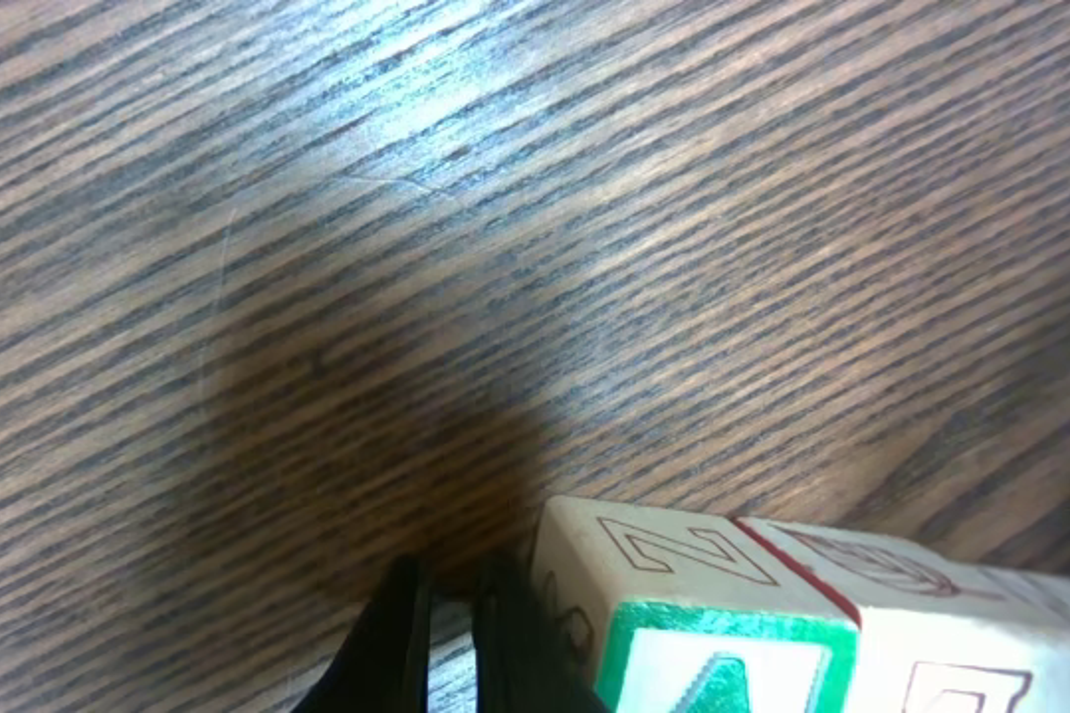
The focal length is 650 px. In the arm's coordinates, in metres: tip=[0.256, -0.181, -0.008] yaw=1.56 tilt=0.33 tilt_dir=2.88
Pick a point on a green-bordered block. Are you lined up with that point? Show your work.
Green-bordered block: pixel (706, 632)
Going straight down, the gripper lands at: (440, 579)
Offset right in the picture: about 0.027 m
Offset up in the picture: about 0.007 m, ignoring height (the point only appears below the landing spot because of the viewpoint)
Picture right, in the arm's axes = (cos(yaw), sin(yaw)) = (cos(1.56), sin(1.56)) = (0.011, 1.000)
Picture up, in the arm's axes = (-sin(yaw), cos(yaw)) = (-1.000, 0.011)
Move = offset right * picture right + offset up * picture up = 0.027 * (0.011, 1.000) + 0.007 * (-1.000, 0.011) = (-0.007, 0.027) m
Goal = tip + move = (0.256, -0.181) + (-0.007, 0.027) = (0.249, -0.154) m
Distance to move = sqrt((-0.007)^2 + 0.027^2) = 0.028 m
Lined up (within 0.02 m)? 0.028 >= 0.02, so no
